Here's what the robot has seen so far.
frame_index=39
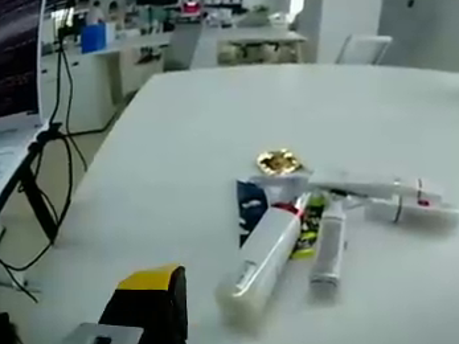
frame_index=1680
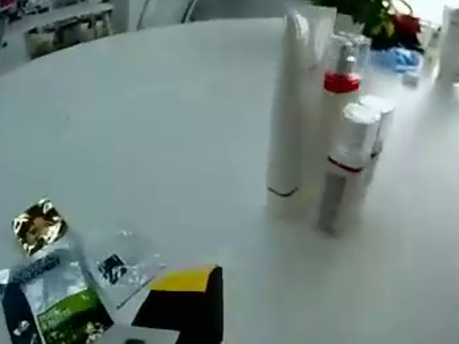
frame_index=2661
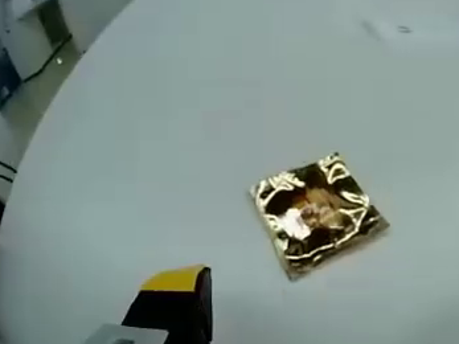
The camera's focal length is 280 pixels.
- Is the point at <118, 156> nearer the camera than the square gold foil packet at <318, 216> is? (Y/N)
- N
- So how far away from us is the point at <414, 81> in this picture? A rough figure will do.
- I'd estimate 0.20 metres.
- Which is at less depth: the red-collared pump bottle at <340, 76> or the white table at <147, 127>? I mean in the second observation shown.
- The red-collared pump bottle is closest.
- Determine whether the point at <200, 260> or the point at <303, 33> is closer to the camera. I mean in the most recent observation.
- The point at <200, 260> is in front.
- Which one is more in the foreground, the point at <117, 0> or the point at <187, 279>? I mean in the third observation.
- Should be the point at <187, 279>.
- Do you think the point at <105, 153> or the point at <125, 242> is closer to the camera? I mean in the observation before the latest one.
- The point at <125, 242> sits closer.
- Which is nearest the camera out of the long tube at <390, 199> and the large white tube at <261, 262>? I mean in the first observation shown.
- the large white tube
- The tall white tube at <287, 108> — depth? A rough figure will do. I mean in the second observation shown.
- Around 0.19 metres.
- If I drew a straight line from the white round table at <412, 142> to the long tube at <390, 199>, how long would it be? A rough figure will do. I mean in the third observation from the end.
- Around 0.25 metres, point to point.
